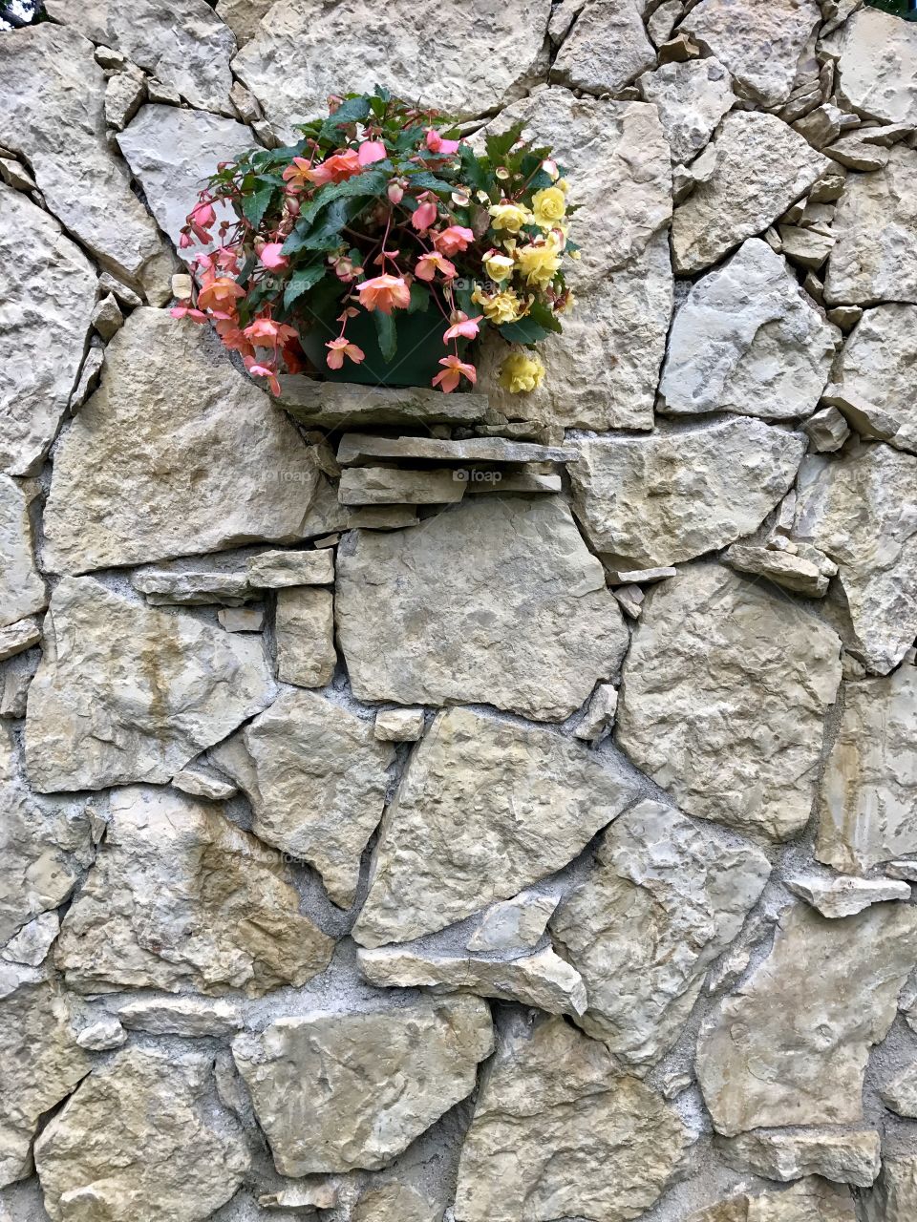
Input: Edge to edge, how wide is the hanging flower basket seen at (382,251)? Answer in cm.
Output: 45.4 cm
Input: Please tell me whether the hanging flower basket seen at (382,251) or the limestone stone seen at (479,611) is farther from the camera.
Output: The limestone stone
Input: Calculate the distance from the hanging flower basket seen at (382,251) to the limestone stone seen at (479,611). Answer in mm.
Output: 490 mm
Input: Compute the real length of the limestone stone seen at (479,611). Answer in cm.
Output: 39.2 cm
